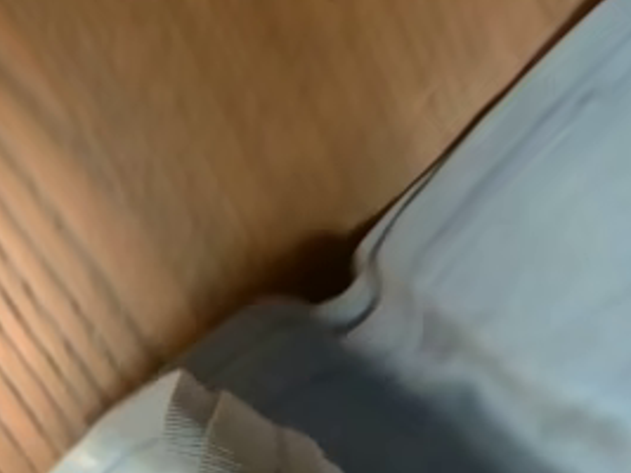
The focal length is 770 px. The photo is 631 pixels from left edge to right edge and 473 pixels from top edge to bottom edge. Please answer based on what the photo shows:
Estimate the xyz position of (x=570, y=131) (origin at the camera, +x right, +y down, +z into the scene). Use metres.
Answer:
(0.054, -0.022, 0.167)

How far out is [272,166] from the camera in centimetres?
17.2

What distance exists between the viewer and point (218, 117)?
0.554ft

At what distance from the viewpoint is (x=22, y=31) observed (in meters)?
0.164

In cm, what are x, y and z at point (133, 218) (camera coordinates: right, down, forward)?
(-4.2, -0.4, 17.6)

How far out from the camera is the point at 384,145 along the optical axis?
0.170 metres

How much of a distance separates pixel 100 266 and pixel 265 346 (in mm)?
43

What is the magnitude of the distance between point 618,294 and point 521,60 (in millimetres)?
58

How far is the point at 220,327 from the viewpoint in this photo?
0.597 ft

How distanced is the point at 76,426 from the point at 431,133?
113mm

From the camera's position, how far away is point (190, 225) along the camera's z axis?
0.176m

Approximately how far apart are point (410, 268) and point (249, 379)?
0.047 metres

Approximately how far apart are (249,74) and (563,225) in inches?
3.01

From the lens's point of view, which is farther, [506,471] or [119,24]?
[506,471]

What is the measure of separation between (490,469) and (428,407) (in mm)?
24

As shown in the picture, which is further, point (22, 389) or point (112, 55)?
point (22, 389)

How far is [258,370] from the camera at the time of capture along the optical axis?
184 millimetres

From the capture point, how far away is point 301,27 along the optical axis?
0.536ft

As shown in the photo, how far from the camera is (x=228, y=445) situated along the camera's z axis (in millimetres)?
90

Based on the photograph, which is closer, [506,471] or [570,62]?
[570,62]

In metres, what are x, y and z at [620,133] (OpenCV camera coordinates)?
(0.064, -0.022, 0.167)
